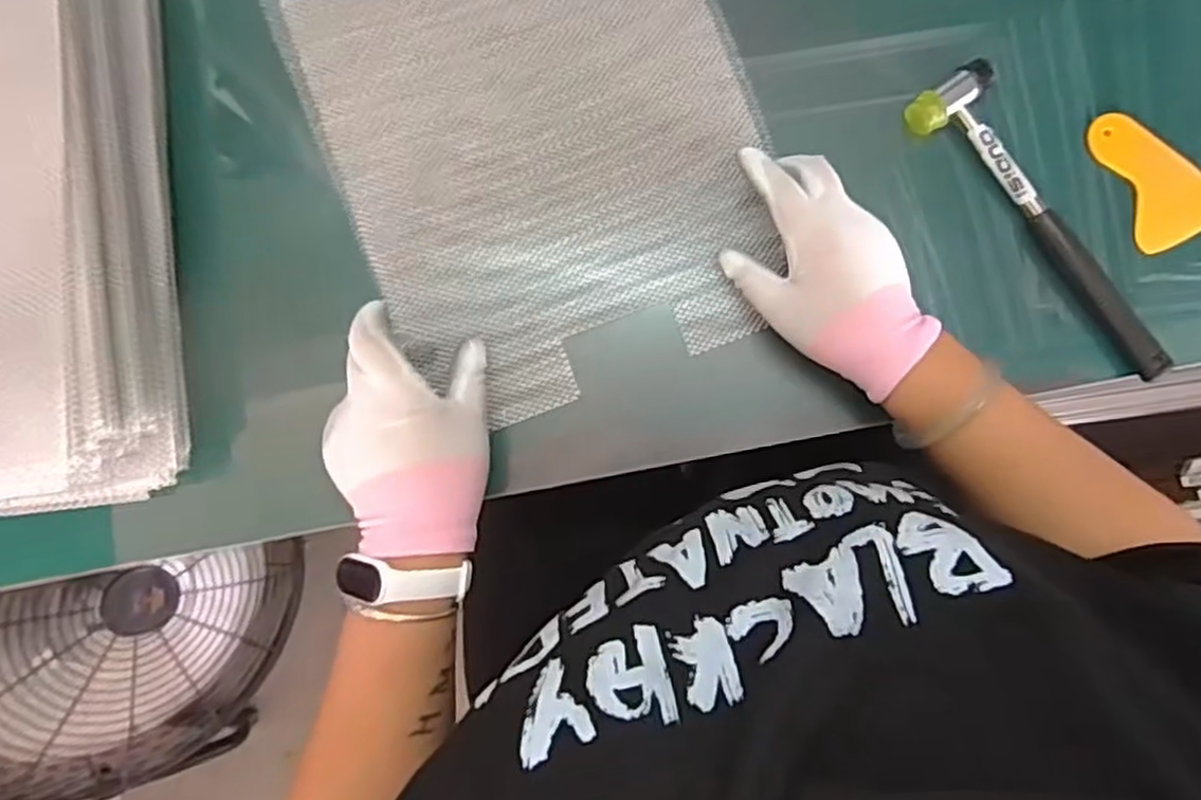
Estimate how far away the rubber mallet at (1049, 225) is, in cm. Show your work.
Edge pixels: (955, 71), (1147, 380)
True span ≈ 24.4 cm
Span in pixels = √((1147 - 955)² + (380 - 71)²) = 364 px
Focal length ≈ 750 px
Depth = focal length × true span / span in pixels = 750 × 24.4 / 364 = 50.3 cm
